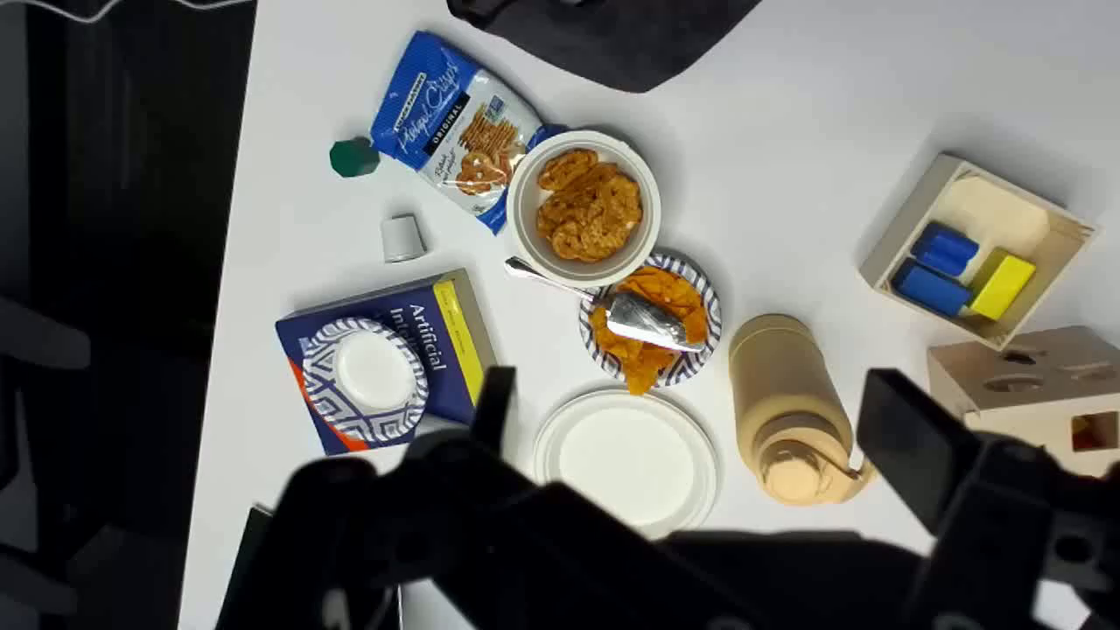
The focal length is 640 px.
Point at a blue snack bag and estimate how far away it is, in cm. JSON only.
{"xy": [456, 122], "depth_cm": 66.1}
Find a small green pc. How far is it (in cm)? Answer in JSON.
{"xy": [353, 157], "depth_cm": 67.8}
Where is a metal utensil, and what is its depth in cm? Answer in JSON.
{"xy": [647, 323], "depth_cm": 68.5}
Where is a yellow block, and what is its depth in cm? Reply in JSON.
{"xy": [1002, 283], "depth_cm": 60.6}
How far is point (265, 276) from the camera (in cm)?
80.3
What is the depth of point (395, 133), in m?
0.678
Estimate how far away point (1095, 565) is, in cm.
11.2
